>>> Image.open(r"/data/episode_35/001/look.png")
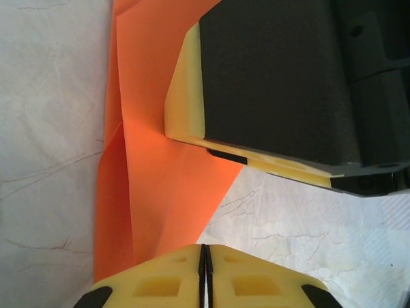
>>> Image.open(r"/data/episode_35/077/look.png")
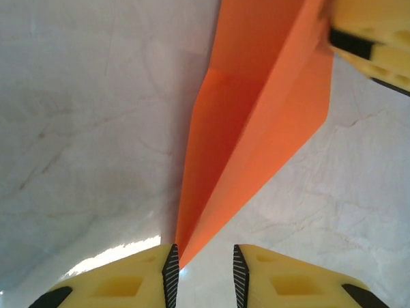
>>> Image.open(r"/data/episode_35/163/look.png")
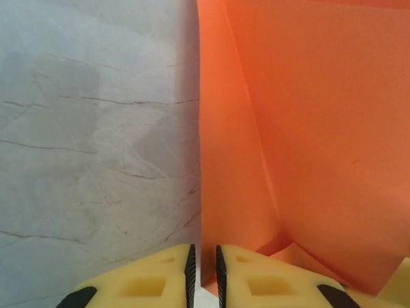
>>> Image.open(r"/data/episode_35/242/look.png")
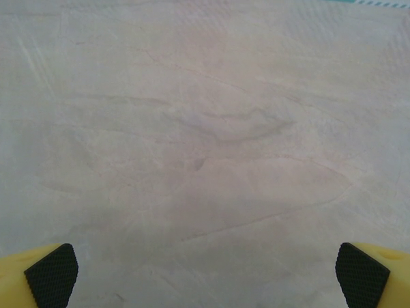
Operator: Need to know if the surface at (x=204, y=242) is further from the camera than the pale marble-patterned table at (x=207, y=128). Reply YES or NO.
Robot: NO
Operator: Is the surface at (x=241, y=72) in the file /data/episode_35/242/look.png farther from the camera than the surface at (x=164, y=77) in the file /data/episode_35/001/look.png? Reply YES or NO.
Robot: YES
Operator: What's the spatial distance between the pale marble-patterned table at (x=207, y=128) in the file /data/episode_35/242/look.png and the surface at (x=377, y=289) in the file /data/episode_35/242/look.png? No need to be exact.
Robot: 6 inches
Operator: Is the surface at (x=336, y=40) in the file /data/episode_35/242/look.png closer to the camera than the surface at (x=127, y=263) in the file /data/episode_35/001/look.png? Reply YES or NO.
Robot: NO
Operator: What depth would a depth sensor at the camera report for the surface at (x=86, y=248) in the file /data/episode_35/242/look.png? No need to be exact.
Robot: 5 inches
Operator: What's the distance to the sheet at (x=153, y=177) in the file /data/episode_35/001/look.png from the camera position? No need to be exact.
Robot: 4 inches
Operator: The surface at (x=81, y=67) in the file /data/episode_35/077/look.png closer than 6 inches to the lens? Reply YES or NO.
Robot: YES
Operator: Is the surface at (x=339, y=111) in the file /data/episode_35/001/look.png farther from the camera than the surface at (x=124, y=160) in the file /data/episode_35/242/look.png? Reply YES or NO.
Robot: NO
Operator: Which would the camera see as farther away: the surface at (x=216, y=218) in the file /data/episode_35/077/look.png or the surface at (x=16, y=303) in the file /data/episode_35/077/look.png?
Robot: the surface at (x=216, y=218) in the file /data/episode_35/077/look.png
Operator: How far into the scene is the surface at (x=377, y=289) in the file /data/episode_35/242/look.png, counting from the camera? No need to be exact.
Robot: 3 inches
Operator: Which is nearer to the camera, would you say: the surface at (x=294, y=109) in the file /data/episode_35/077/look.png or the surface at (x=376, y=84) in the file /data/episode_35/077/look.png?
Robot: the surface at (x=294, y=109) in the file /data/episode_35/077/look.png
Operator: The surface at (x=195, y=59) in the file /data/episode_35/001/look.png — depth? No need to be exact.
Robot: 3 inches
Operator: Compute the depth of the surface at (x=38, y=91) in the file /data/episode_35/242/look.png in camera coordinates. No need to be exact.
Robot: 8 inches
